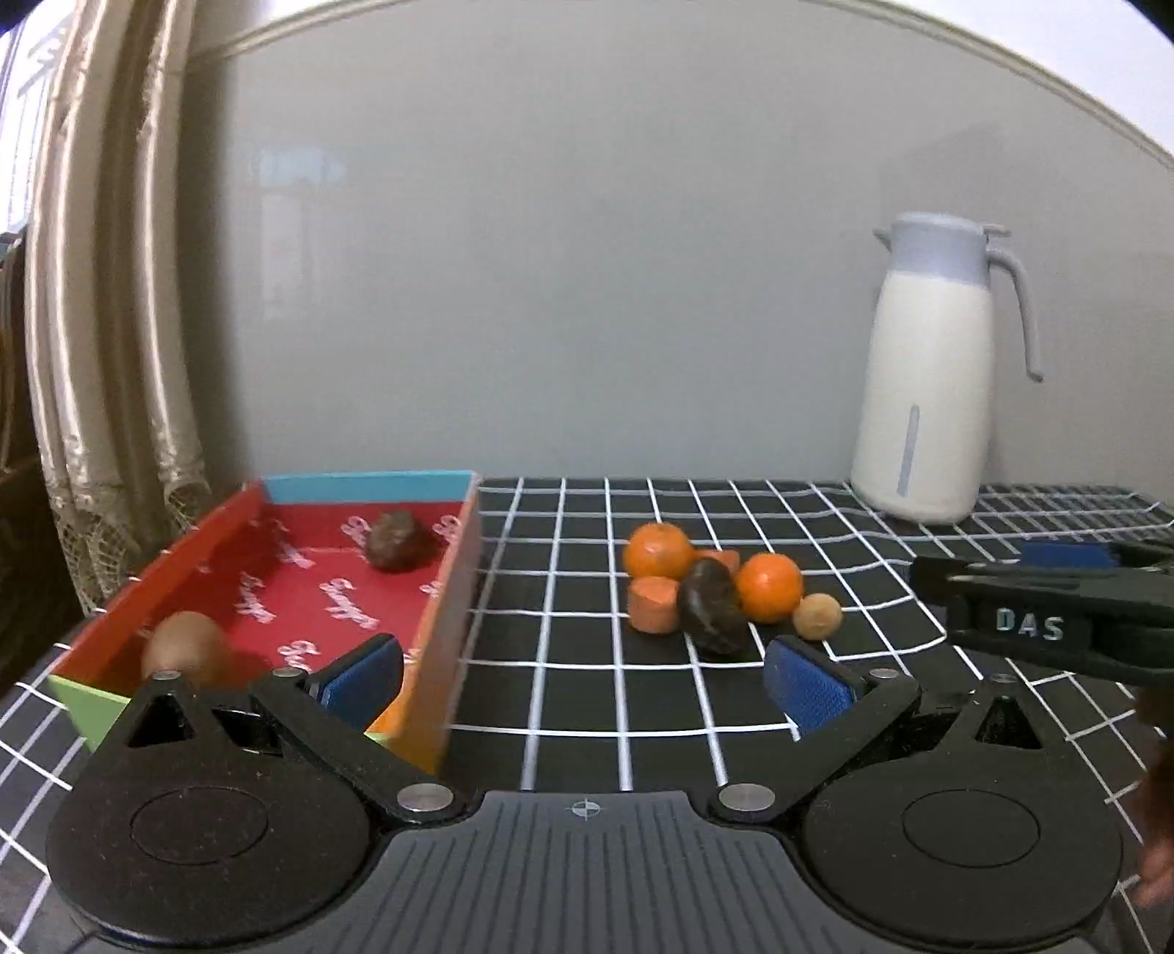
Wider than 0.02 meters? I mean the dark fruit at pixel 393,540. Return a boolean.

True

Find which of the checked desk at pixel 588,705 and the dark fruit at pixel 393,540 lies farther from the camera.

The dark fruit.

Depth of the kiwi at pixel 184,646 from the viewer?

0.186 meters.

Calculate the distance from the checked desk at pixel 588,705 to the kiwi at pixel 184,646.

0.185 meters.

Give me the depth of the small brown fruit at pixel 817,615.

0.268 meters.

